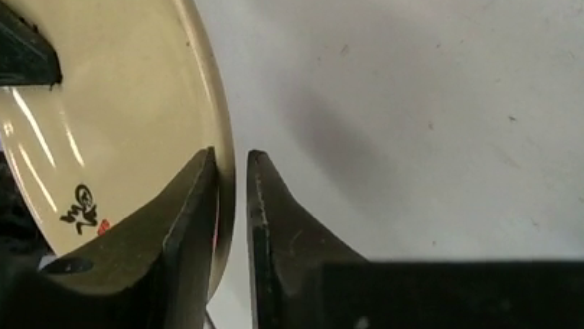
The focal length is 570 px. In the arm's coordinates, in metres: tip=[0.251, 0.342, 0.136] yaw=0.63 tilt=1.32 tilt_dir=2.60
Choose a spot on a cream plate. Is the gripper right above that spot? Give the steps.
Cream plate: at (97, 142)
Where the gripper would land: (494, 182)
Gap right in the picture: about -0.083 m
Gap up in the picture: about 0.013 m
Picture right, in the arm's axes = (cos(yaw), sin(yaw)) = (cos(0.63), sin(0.63)) = (0.808, 0.589)
Picture up, in the arm's axes = (-sin(yaw), cos(yaw)) = (-0.589, 0.808)
Move = gap right * picture right + gap up * picture up = -0.083 * (0.808, 0.589) + 0.013 * (-0.589, 0.808) = (-0.075, -0.038) m
Target = tip + move = (0.251, 0.342) + (-0.075, -0.038) = (0.176, 0.304) m
Length of the move = sqrt((-0.075)^2 + (-0.038)^2) = 0.084 m
Lined up (within 0.02 m)? 0.084 >= 0.02, so no
